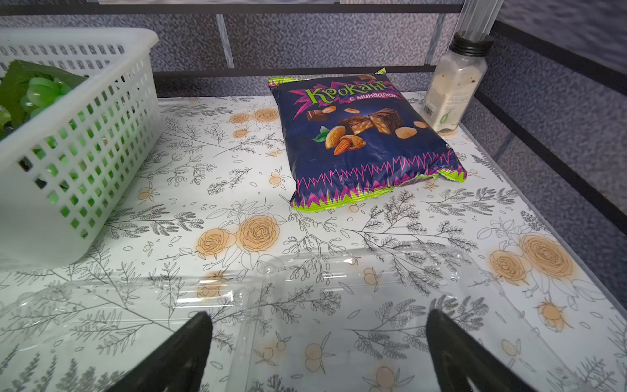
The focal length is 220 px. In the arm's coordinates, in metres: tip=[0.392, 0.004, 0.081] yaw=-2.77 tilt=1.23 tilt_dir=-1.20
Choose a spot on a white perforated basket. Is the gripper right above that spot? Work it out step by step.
White perforated basket: at (55, 210)
Spot straight below the gripper: (317, 357)
Error right in the picture: about -0.183 m
Error up in the picture: about 0.069 m
Picture right, in the arm's axes = (cos(yaw), sin(yaw)) = (cos(-2.77), sin(-2.77)) = (-0.932, -0.363)
Picture up, in the arm's axes = (-sin(yaw), cos(yaw)) = (0.363, -0.932)
Move = error right * picture right + error up * picture up = -0.183 * (-0.932, -0.363) + 0.069 * (0.363, -0.932) = (0.196, 0.002) m
Target = tip + move = (0.392, 0.004) + (0.196, 0.002) = (0.588, 0.006) m
Length of the move = sqrt(0.196^2 + 0.002^2) = 0.196 m
Lined up (within 0.02 m)? 0.196 >= 0.02, so no
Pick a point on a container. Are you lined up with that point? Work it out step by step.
Container: at (462, 67)
Spot straight below the gripper: (317, 357)
Error right in the picture: about 0.174 m
Error up in the picture: about 0.261 m
Picture right, in the arm's axes = (cos(yaw), sin(yaw)) = (cos(-2.77), sin(-2.77)) = (-0.932, -0.363)
Picture up, in the arm's axes = (-sin(yaw), cos(yaw)) = (0.363, -0.932)
Move = error right * picture right + error up * picture up = 0.174 * (-0.932, -0.363) + 0.261 * (0.363, -0.932) = (-0.067, -0.306) m
Target = tip + move = (0.392, 0.004) + (-0.067, -0.306) = (0.325, -0.302) m
Length of the move = sqrt((-0.067)^2 + (-0.306)^2) = 0.313 m
Lined up (within 0.02 m)? 0.313 >= 0.02, so no
